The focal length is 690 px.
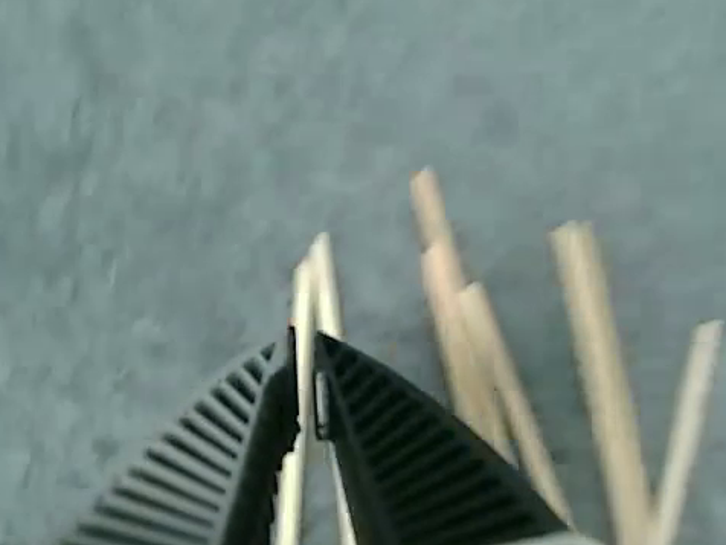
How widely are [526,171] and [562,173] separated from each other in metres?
0.015

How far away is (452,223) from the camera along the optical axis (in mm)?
254

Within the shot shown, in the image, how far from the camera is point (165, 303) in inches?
8.65

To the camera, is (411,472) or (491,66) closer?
(411,472)

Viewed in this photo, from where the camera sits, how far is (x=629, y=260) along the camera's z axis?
27.2 cm

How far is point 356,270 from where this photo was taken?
240mm

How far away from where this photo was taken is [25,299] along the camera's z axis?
20.9 centimetres

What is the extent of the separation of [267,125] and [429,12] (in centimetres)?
8.2

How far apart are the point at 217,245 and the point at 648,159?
0.583ft

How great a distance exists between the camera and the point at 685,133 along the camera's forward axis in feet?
0.958

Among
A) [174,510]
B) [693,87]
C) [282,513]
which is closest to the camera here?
[174,510]

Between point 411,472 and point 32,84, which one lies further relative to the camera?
point 32,84

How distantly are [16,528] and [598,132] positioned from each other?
0.807 feet

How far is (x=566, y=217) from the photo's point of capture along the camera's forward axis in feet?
0.878

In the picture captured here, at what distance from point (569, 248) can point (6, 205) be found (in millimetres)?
195

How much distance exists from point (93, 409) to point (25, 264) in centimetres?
4.9

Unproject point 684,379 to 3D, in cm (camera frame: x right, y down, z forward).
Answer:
(12.2, 4.1, 26.7)

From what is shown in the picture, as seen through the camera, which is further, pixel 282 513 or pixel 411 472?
pixel 282 513

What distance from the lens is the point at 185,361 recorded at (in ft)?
0.713

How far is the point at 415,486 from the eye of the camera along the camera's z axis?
0.300ft

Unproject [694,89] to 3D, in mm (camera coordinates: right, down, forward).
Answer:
(141, -78, 297)

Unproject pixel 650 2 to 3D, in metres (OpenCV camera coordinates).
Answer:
(0.124, -0.117, 0.300)

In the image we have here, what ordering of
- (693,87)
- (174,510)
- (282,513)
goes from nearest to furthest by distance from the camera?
(174,510)
(282,513)
(693,87)
